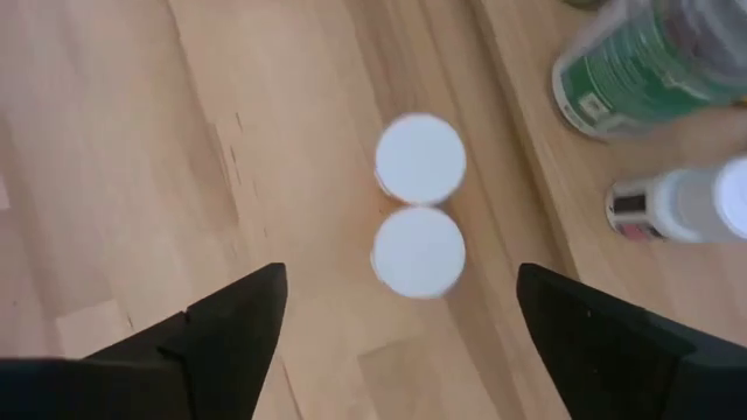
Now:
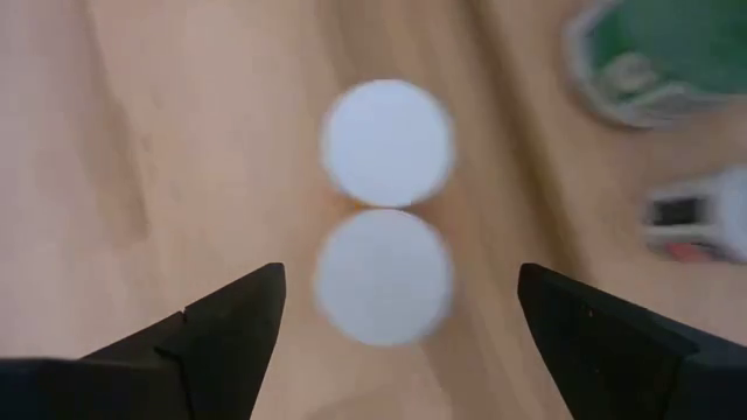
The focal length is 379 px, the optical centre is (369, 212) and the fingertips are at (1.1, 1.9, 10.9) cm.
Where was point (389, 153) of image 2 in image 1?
[421, 168]
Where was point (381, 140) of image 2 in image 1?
[415, 159]
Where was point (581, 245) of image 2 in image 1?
[563, 230]
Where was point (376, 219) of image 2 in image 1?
[414, 214]
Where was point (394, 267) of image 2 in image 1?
[427, 246]
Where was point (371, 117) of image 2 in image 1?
[408, 143]
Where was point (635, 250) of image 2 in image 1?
[604, 232]
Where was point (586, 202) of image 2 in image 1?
[567, 196]
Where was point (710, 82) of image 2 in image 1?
[642, 116]
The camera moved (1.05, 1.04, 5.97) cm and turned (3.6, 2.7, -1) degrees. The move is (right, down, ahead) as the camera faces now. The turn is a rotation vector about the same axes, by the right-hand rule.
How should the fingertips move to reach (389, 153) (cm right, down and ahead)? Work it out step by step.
In image 1: (421, 168)
Lens distortion: small
Corrected for the turn = (421, 168) rotated by (-3.6, -2.7, 1) degrees = (403, 193)
Shift in y = 193 - 153 = 40 px
Pixels from centre = 193 - 212 = -19 px
Depth = (focal length * move down - pixels from centre * move ahead) / shift = (379 * 1.04 - (-19) * 5.97) / 40 = (394.16 - (-113.43)) / 40 = 507.59 / 40 = 12.7 cm
Right of the camera = (x - centre x) * depth / focal length = (389 - 369) * 12.7 / 379 = 0.7 cm
Down from the camera = (y - centre y) * depth / focal length = (153 - 212) * 12.7 / 379 = -2.0 cm
From the fingertips = (right, down, depth) - fingertips = (0.7, -2.0, 12.7) - (1.1, 1.9, 10.9) = (-0.4, -3.9, 1.8) cm
Is that point where the fingertips would close? no
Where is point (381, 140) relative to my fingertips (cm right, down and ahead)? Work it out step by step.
In image 1: (415, 159)
Lens distortion: small
Corrected for the turn = (415, 159) rotated by (-3.6, -2.7, 1) degrees = (397, 184)
Shift in y = 184 - 140 = 44 px
Pixels from centre = 184 - 212 = -28 px
Depth = (focal length * move down - pixels from centre * move ahead) / shift = (379 * 1.04 - (-28) * 5.97) / 44 = (394.16 - (-167.16)) / 44 = 561.32 / 44 = 12.8 cm
Right of the camera = (x - centre x) * depth / focal length = (381 - 369) * 12.8 / 379 = 0.4 cm
Down from the camera = (y - centre y) * depth / focal length = (140 - 212) * 12.8 / 379 = -2.4 cm
From the fingertips = (right, down, depth) - fingertips = (0.4, -2.4, 12.8) - (1.1, 1.9, 10.9) = (-0.7, -4.3, 1.9) cm
Is that point where the fingertips would close? no
